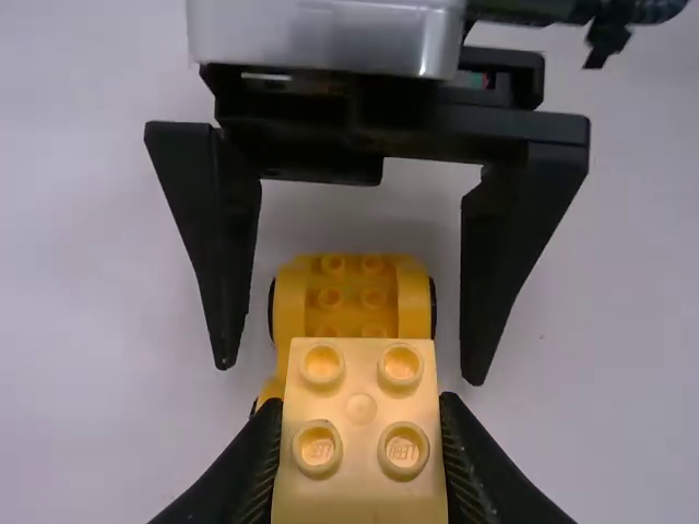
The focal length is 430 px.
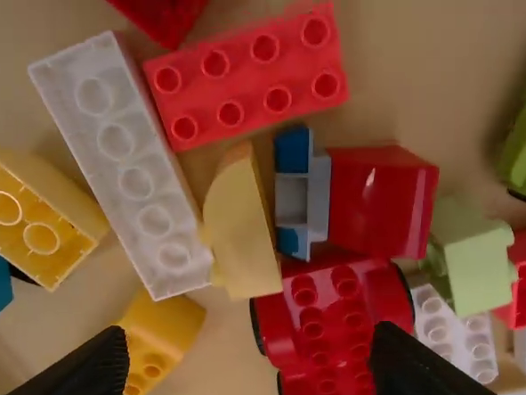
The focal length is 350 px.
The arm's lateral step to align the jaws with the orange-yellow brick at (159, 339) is 4.0 centimetres left.
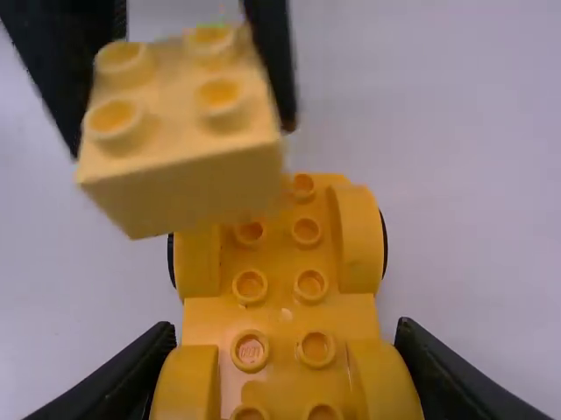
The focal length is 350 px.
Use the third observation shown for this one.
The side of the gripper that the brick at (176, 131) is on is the left.
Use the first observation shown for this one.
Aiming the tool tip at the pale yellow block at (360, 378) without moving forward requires 0.0 centimetres left and 1.0 centimetres up.
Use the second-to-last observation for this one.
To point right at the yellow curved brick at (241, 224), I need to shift 0.3 centimetres left and 1.8 centimetres up.
